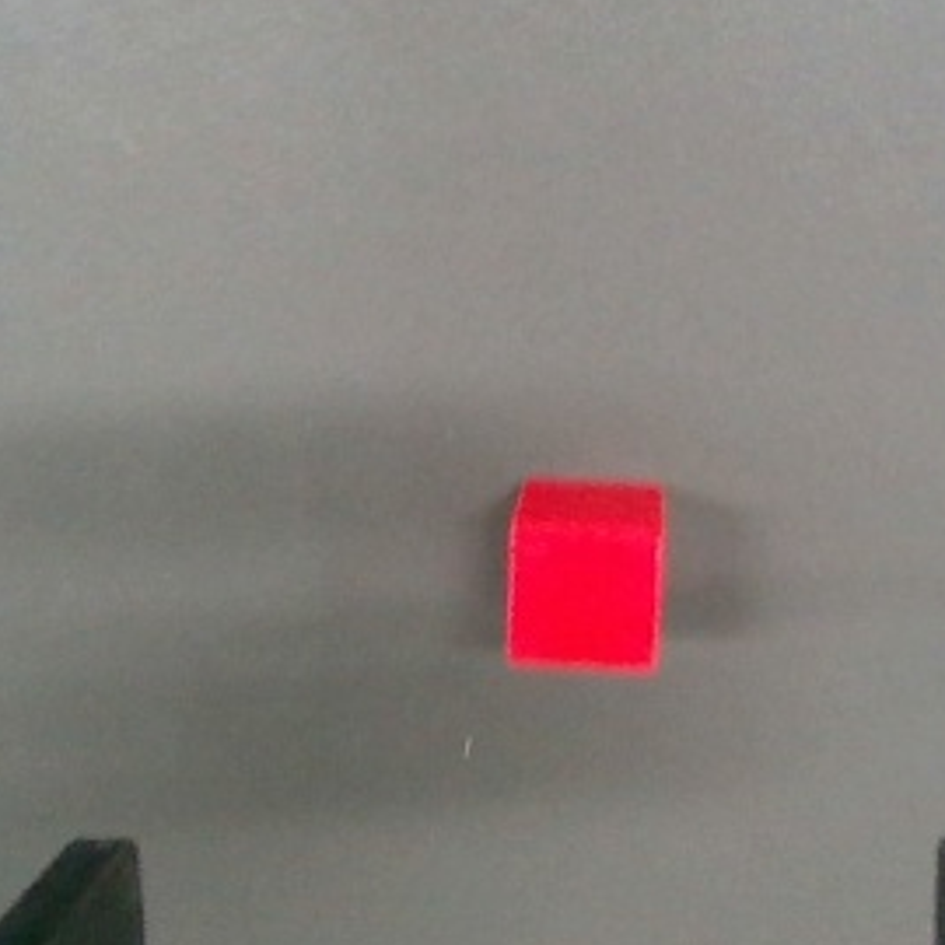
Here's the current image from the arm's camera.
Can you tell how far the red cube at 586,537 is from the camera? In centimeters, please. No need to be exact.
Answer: ~31 cm.
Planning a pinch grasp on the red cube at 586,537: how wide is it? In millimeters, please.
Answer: ~34 mm.
